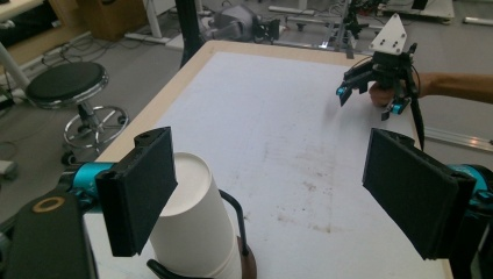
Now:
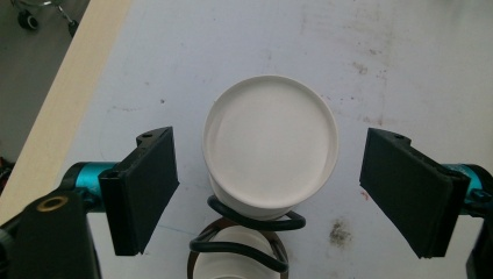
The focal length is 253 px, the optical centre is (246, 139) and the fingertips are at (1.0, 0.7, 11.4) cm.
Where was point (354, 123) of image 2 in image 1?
[304, 231]
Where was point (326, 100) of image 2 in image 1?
[280, 210]
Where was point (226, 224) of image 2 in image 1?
out of view
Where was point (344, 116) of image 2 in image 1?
[296, 224]
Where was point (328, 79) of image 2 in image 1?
[283, 194]
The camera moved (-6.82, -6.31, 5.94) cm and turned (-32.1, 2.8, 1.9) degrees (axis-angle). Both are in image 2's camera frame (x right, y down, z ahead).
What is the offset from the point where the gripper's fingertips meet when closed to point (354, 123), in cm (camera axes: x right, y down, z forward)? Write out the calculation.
Same point in image 1: (304, 231)
Lens distortion: small
With the camera's turn undone = (304, 231) rotated by (32.1, -2.8, -1.9) degrees = (289, 83)
Disparity in x = 289 - 354 = -65 px
Pixels from centre = 289 - 246 = 43 px
Depth = (focal length · move right - pixels from centre · move ahead) / disparity = (253 · (-6.82) - 43 · 5.94) / (-65) = (-1725.46 - 255.42) / (-65) = -1980.88 / (-65) = 30.5 cm
Right of the camera = (x - centre x) · depth / focal length = (354 - 246) · 30.5 / 253 = 13.0 cm
Down from the camera = (y - centre y) · depth / focal length = (123 - 139) · 30.5 / 253 = -1.9 cm
From the fingertips = (right, down, depth) - fingertips = (13.0, -1.9, 30.5) - (1.0, 0.7, 11.4) = (12.0, -2.6, 19.1) cm
Is that point where the fingertips would close? no
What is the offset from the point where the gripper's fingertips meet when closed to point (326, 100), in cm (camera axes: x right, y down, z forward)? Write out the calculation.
Same point in image 1: (280, 210)
Lens distortion: small
With the camera's turn undone = (280, 210) rotated by (32.1, -2.8, -1.9) degrees = (267, 63)
Disparity in x = 267 - 326 = -59 px
Pixels from centre = 267 - 246 = 21 px
Depth = (focal length · move right - pixels from centre · move ahead) / disparity = (253 · (-6.82) - 21 · 5.94) / (-59) = (-1725.46 - 124.74) / (-59) = -1850.2 / (-59) = 31.4 cm
Right of the camera = (x - centre x) · depth / focal length = (326 - 246) · 31.4 / 253 = 9.9 cm
Down from the camera = (y - centre y) · depth / focal length = (100 - 139) · 31.4 / 253 = -4.8 cm
From the fingertips = (right, down, depth) - fingertips = (9.9, -4.8, 31.4) - (1.0, 0.7, 11.4) = (8.9, -5.5, 20.0) cm
Is that point where the fingertips would close? no
